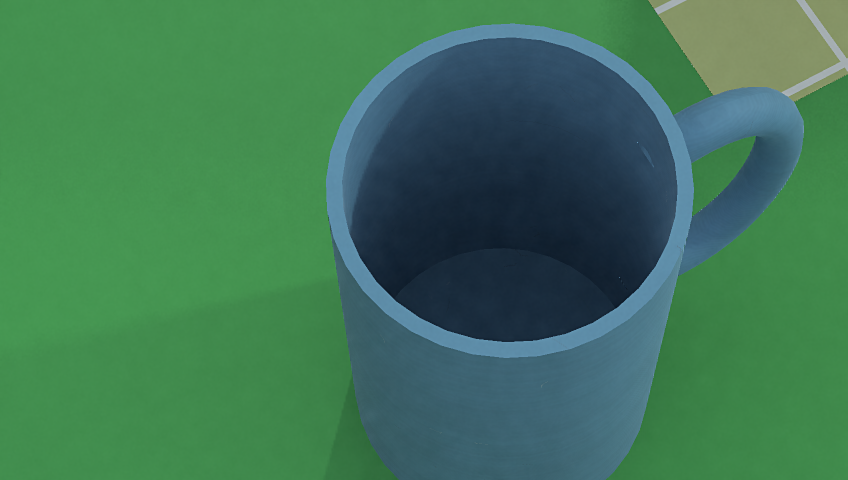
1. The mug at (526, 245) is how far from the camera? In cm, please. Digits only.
49.0
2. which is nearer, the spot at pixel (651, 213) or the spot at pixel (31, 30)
spot at pixel (651, 213)
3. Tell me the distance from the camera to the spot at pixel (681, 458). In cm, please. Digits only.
47.6
